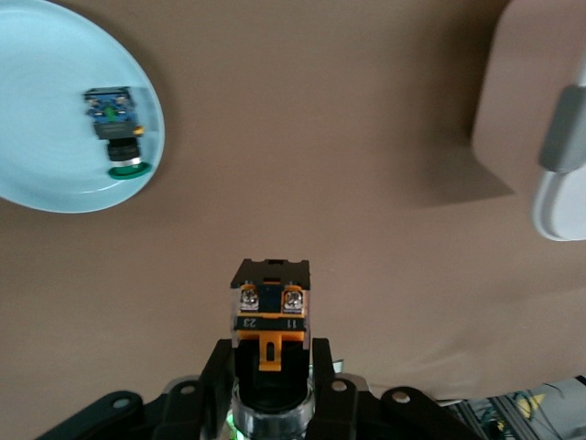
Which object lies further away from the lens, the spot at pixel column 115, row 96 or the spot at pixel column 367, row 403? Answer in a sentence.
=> The spot at pixel column 115, row 96 is further away.
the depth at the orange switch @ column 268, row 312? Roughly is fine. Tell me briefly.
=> About 13 cm.
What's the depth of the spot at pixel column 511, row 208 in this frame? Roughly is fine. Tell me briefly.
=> Close to 50 cm.
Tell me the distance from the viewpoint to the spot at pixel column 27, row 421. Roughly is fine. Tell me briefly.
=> 54 cm or so.
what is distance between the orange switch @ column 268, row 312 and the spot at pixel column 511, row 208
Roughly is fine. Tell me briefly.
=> About 49 cm.
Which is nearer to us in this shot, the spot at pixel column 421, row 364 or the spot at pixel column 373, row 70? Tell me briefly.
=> The spot at pixel column 373, row 70, it seems.
